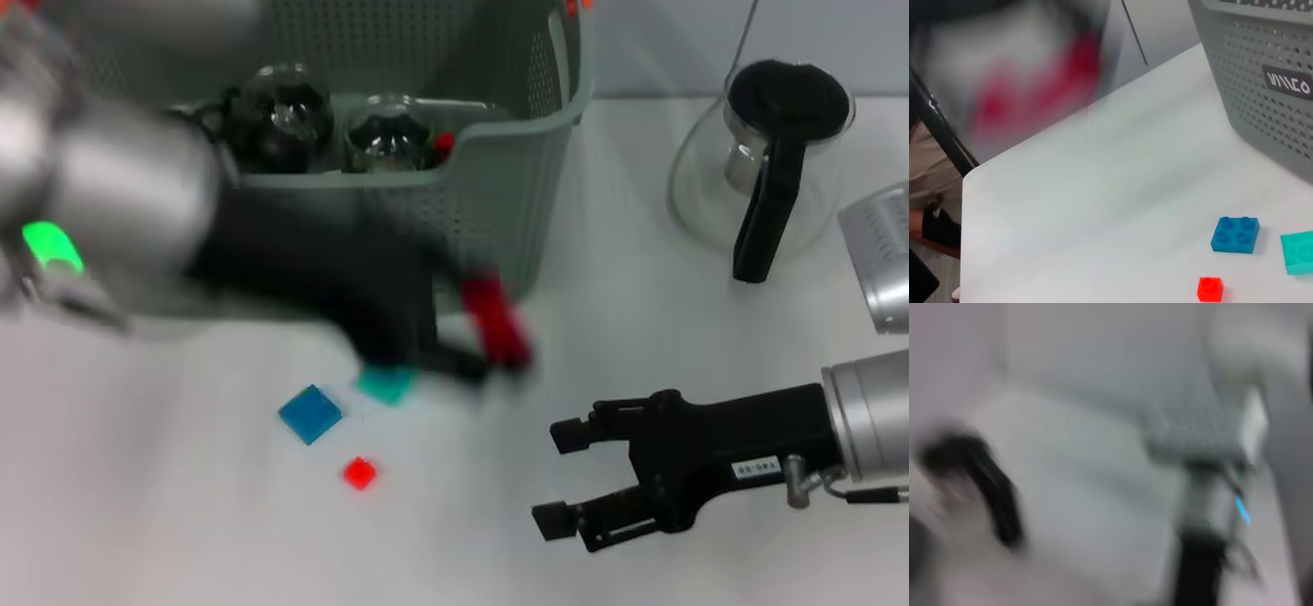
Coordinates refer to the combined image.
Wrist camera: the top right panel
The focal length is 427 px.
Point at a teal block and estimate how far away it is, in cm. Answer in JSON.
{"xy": [1299, 253], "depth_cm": 30.6}
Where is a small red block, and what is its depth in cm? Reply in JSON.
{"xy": [1210, 289], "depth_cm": 31.7}
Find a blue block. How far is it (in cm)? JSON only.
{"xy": [1235, 235], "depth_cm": 34.6}
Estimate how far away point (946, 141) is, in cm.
106.5
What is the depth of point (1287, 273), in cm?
30.9
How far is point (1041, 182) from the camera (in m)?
0.586
